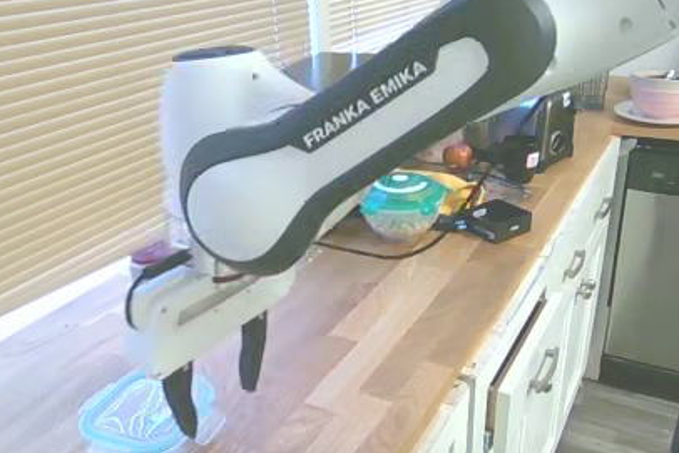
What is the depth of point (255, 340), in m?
0.667
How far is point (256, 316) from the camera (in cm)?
65.7
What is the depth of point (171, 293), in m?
0.529
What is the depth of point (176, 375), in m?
0.584
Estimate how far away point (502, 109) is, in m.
0.379
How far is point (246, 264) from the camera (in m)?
0.428
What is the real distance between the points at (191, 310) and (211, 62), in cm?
20.4
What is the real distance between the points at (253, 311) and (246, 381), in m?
0.097
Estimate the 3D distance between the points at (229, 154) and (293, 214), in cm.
5.4
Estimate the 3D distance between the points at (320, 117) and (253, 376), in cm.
37.3
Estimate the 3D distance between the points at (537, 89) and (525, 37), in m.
0.037
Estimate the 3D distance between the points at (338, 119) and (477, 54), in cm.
8.4
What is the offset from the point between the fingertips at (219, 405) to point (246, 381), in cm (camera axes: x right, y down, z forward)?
2.3, -1.8, 2.7
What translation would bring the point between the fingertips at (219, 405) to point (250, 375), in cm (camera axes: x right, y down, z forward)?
2.8, -2.7, 2.1
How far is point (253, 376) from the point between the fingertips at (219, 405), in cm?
4.4
